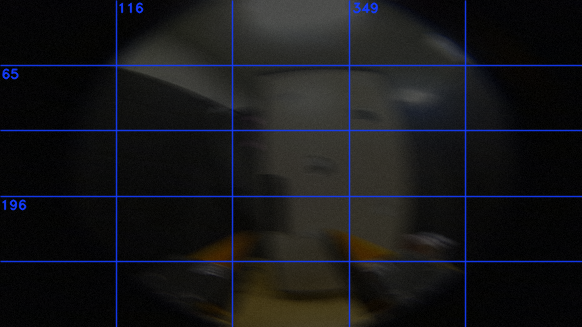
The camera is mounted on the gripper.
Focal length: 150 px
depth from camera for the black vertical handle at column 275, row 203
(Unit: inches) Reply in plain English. I'd estimate 12.1 inches.
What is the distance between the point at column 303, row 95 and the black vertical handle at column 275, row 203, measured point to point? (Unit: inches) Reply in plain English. My estimate is 12.2 inches.
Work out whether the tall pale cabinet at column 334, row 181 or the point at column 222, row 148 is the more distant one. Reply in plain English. Probably the point at column 222, row 148.
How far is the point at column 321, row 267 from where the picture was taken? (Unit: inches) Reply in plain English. Close to 11.0 inches.
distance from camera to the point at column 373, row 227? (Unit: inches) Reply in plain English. Maybe 11.0 inches.
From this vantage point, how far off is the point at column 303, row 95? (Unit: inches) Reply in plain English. Its depth is about 13.2 inches.
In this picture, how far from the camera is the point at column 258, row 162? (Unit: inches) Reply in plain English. It's roughly 13.0 inches from the lens.
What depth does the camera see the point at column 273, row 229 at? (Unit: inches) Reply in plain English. Looks like 11.9 inches.
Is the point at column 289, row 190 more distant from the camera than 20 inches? No.
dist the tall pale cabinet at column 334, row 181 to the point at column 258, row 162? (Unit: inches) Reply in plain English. Best guess: 6.9 inches.
